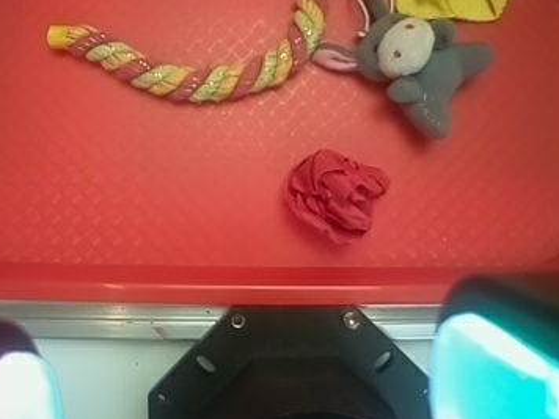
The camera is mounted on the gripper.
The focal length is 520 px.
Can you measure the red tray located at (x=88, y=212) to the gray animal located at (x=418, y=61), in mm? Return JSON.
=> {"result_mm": 192}
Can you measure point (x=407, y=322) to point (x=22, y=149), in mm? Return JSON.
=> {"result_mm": 234}
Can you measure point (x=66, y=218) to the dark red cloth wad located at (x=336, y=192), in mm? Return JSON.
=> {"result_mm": 149}
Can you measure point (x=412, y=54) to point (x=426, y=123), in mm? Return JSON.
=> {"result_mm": 36}
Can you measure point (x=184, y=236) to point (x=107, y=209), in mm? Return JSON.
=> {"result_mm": 45}
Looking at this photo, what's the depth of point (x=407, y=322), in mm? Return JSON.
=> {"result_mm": 293}
